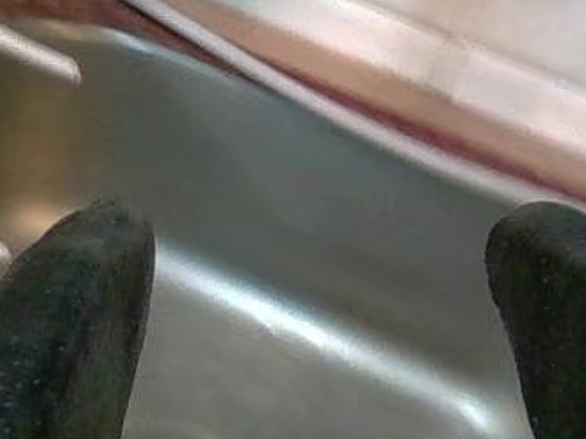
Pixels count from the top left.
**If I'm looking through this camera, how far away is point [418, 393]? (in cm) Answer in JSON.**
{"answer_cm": 43.9}

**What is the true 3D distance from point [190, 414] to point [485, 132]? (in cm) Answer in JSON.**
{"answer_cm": 23.3}

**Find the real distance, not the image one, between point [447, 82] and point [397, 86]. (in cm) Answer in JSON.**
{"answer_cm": 3.5}

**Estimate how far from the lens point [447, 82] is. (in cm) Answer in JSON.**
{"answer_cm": 45.3}

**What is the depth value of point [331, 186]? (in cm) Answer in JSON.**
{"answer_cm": 40.7}

